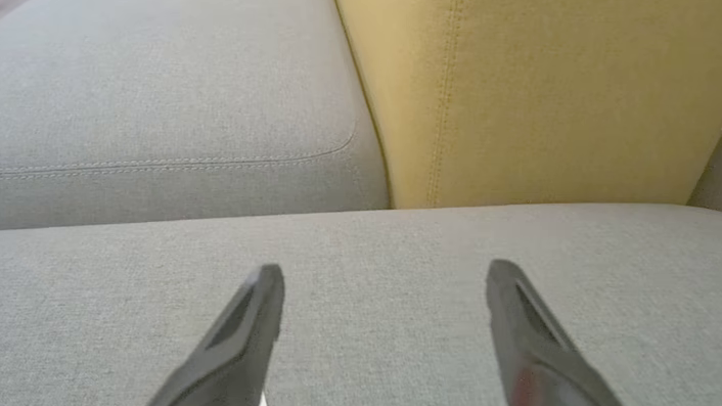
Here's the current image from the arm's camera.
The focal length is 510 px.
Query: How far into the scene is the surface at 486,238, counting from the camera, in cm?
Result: about 33.8 cm
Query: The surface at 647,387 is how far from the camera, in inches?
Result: about 9.0 in
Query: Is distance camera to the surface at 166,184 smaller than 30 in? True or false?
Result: true
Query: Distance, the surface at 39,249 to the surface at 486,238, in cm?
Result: about 28.7 cm
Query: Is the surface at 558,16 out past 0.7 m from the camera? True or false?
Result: false
